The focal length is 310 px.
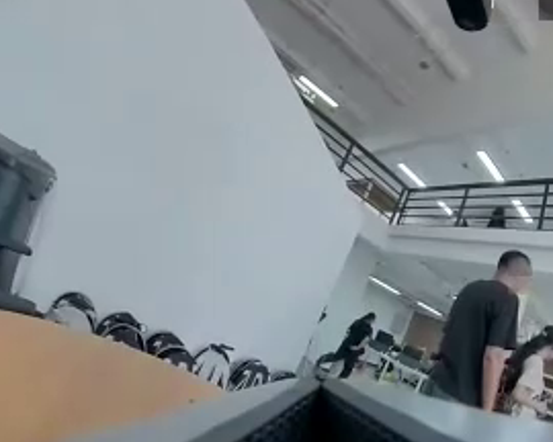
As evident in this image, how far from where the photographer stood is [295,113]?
2.83 metres

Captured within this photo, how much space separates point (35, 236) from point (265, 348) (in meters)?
2.08

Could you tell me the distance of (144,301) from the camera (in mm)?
2305

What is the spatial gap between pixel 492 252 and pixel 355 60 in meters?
5.47

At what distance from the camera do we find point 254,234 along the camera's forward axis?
268.0 centimetres

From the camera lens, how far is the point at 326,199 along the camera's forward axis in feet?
9.80

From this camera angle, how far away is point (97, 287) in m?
2.17

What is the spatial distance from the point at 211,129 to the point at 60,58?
134.5 centimetres

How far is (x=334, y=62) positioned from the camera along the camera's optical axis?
23.545 ft

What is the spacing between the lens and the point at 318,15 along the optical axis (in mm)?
5870

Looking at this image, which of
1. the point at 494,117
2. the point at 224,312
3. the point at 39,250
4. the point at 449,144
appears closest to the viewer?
the point at 39,250

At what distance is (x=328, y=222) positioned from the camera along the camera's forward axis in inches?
117.96

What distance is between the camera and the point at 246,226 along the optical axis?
2.65 m

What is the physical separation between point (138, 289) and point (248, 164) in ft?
4.43

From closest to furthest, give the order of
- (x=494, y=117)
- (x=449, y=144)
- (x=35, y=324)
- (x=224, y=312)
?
(x=35, y=324), (x=224, y=312), (x=494, y=117), (x=449, y=144)

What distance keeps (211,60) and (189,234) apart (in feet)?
4.90

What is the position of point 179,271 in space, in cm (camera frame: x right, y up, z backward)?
(-77.6, -39.6, -242.1)

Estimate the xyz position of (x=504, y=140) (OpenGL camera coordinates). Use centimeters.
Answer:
(473.3, 173.9, -532.1)

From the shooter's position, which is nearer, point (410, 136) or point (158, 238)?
point (158, 238)

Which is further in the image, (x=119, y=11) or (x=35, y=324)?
(x=119, y=11)

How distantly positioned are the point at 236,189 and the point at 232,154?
297mm

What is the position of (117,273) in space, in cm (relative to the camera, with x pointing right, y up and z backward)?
(-120.3, -38.8, -223.0)

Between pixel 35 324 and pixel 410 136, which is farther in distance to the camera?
pixel 410 136
